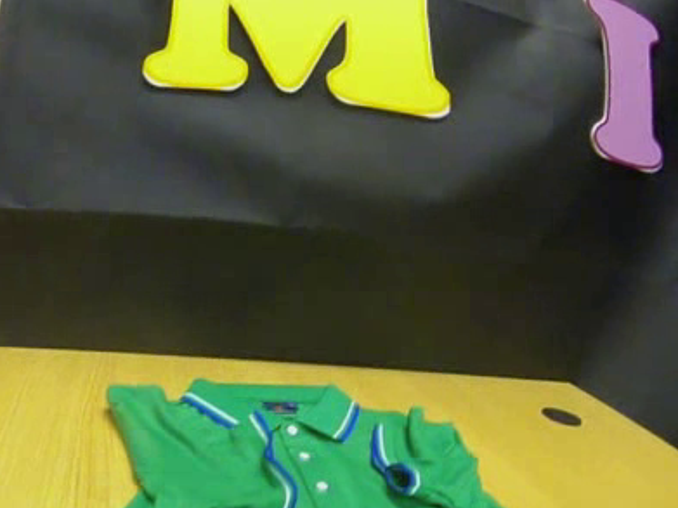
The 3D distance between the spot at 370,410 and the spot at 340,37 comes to 0.467 metres.
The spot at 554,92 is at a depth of 0.694 metres.
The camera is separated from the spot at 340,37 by 0.618 metres.
